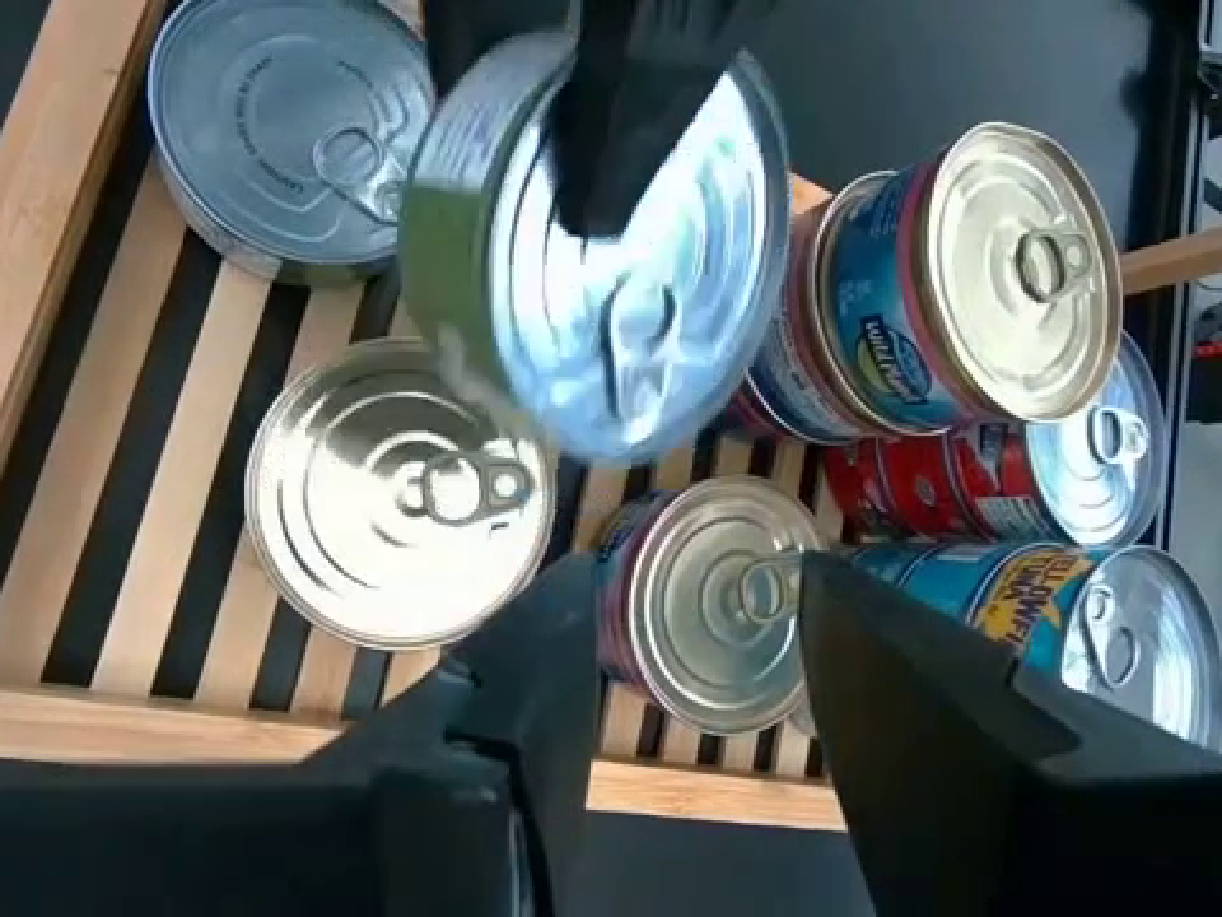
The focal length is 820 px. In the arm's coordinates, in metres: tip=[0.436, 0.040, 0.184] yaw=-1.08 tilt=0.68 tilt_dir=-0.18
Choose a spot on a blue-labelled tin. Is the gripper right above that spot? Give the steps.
Blue-labelled tin: at (726, 599)
Spot straight below the gripper: (422, 593)
Gap right in the picture: about 0.107 m
Gap up in the picture: about -0.003 m
Picture right, in the arm's axes = (cos(yaw), sin(yaw)) = (cos(-1.08), sin(-1.08)) = (0.471, -0.882)
Picture up, in the arm's axes = (-sin(yaw), cos(yaw)) = (0.882, 0.471)
Move = gap right * picture right + gap up * picture up = 0.107 * (0.471, -0.882) + (-0.003) * (0.882, 0.471) = (0.048, -0.096) m
Target = tip + move = (0.436, 0.040) + (0.048, -0.096) = (0.484, -0.056) m
Length of the move = sqrt(0.048^2 + (-0.096)^2) = 0.107 m
Lined up (within 0.02 m)? 0.107 >= 0.02, so no
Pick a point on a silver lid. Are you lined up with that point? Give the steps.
Silver lid: at (612, 304)
Spot straight below the gripper: (422, 593)
Gap right in the picture: about 0.013 m
Gap up in the picture: about 0.059 m
Picture right, in the arm's axes = (cos(yaw), sin(yaw)) = (cos(-1.08), sin(-1.08)) = (0.471, -0.882)
Picture up, in the arm's axes = (-sin(yaw), cos(yaw)) = (0.882, 0.471)
Move = gap right * picture right + gap up * picture up = 0.013 * (0.471, -0.882) + 0.059 * (0.882, 0.471) = (0.058, 0.016) m
Target = tip + move = (0.436, 0.040) + (0.058, 0.016) = (0.494, 0.056) m
Length of the move = sqrt(0.058^2 + 0.016^2) = 0.060 m
Lined up (within 0.02 m)? 0.060 >= 0.02, so no
